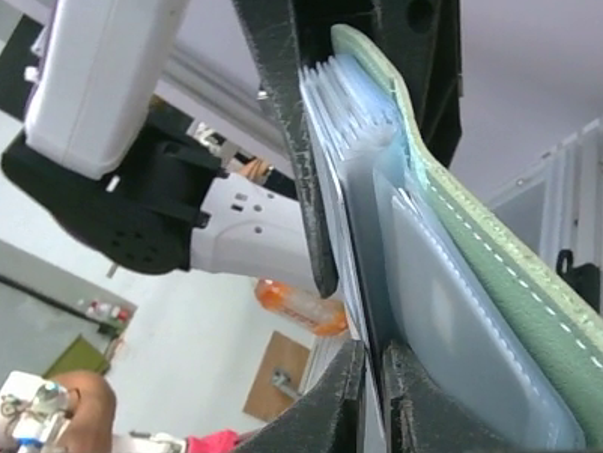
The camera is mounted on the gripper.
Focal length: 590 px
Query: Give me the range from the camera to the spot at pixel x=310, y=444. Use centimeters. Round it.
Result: about 8 centimeters
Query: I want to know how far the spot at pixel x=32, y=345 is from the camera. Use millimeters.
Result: about 2726 millimeters
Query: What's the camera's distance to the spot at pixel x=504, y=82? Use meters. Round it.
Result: about 0.64 meters
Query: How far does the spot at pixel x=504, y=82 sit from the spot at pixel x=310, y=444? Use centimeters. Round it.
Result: about 63 centimeters
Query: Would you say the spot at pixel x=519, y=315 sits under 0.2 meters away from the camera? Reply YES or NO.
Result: YES
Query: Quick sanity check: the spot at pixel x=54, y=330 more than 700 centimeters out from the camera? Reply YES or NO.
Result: NO
